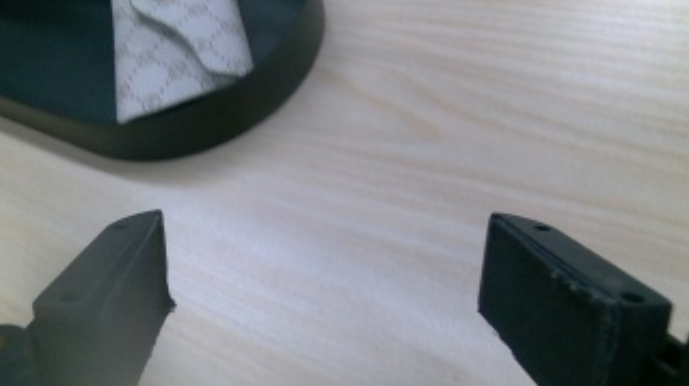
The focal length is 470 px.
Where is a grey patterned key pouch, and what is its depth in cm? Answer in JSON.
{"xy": [182, 54], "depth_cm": 20.2}
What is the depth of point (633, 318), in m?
0.07
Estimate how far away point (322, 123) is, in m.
0.20
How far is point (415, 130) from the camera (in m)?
0.19
